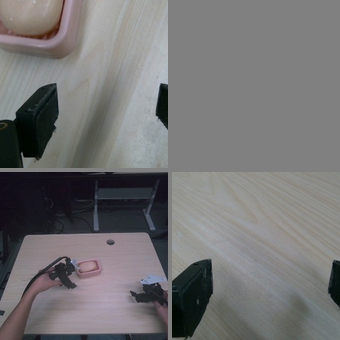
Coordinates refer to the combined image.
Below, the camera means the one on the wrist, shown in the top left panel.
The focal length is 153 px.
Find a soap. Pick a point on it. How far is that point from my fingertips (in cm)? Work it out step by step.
Where the fingertips would meet: at (107, 94), depth ≈ 11.4 cm
Soap: at (30, 13), depth ≈ 11.8 cm
Ahead = object depth − fingertip depth = 11.8 − 11.4 = 0.4 cm
Right of the fingertips ≈ -6.0 cm
Down from the fingertips ≈ -6.3 cm
Total distance = √(ahead² + right² + down²) = √(0.4² + (-6.0)² + (-6.3)²) = 8.7 cm
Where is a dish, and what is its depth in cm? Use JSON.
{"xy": [51, 47], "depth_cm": 12.7}
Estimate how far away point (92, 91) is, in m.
0.156
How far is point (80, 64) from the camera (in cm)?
15.8
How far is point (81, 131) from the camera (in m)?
0.155
